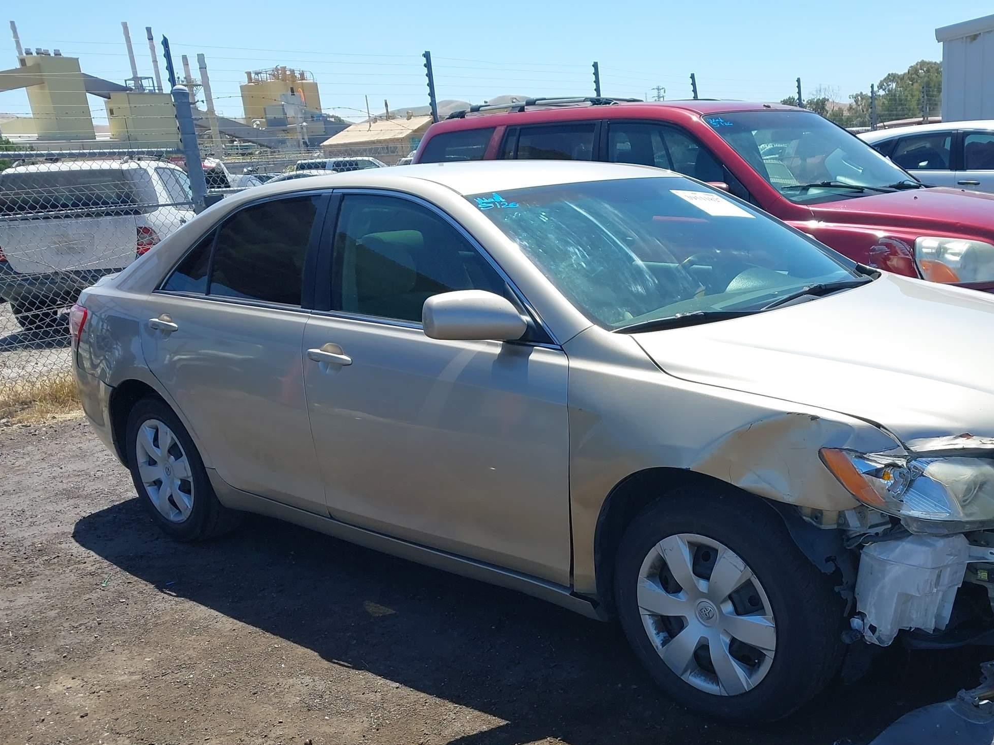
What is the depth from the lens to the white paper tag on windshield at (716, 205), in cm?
472.3
